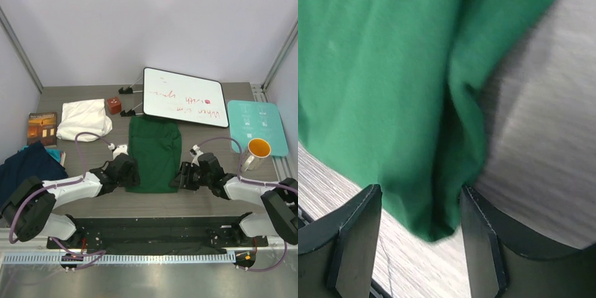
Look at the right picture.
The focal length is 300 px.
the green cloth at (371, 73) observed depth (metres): 0.14
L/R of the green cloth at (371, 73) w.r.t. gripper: left
